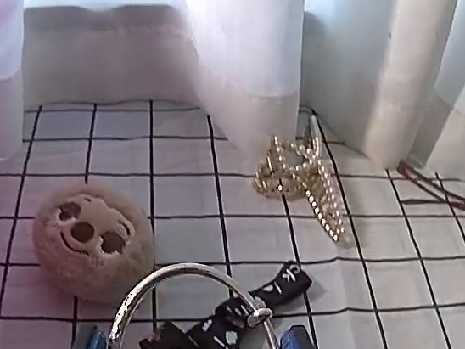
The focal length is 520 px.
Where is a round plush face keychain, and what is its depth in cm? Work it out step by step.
Pixel: (92, 239)
Endpoints: (52, 278), (132, 202)
Apparent size = sqrt((132 - 52)^2 + (278 - 202)^2) = 110 px
Real size ≈ 6.4 cm
Depth = focal length * real size / apparent size = 520 * 6.4 / 110 = 30.3 cm
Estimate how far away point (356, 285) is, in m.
0.32
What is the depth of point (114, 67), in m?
0.40
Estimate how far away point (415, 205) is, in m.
0.37
